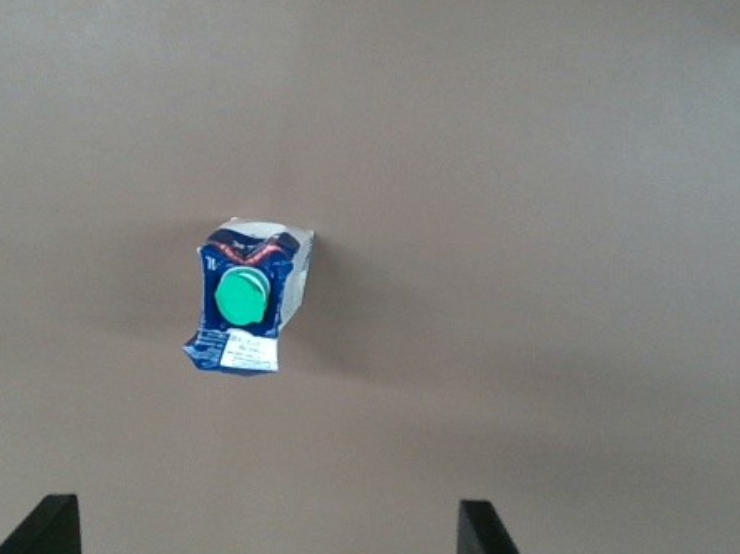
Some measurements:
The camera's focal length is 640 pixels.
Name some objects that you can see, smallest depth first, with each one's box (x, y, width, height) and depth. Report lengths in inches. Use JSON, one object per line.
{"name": "teal plastic object", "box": [214, 267, 56, 60], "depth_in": 15.1}
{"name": "blue milk carton", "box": [184, 219, 130, 156], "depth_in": 15.2}

